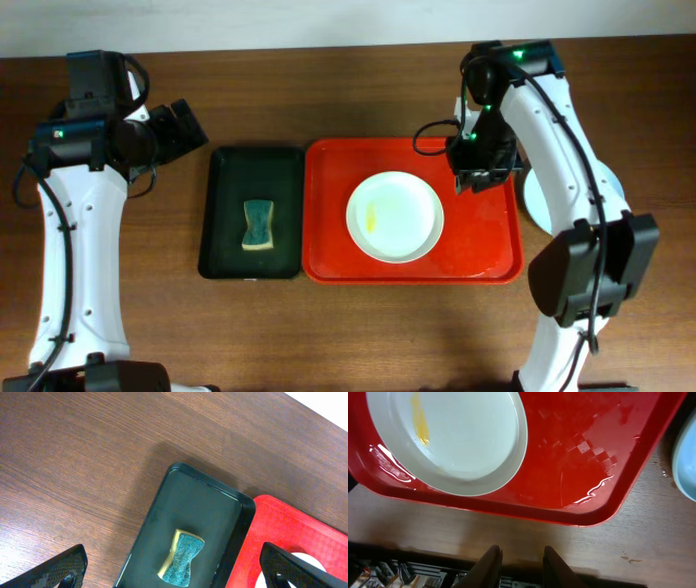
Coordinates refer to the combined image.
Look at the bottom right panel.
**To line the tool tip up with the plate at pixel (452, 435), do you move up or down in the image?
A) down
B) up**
B) up

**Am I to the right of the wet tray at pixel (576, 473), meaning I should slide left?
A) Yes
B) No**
B) No

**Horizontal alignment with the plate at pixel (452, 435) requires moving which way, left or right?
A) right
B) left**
B) left

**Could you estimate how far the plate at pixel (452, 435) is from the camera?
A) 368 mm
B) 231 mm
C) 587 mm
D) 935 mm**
B) 231 mm

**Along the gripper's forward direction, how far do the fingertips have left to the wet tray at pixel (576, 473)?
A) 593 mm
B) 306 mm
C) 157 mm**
C) 157 mm

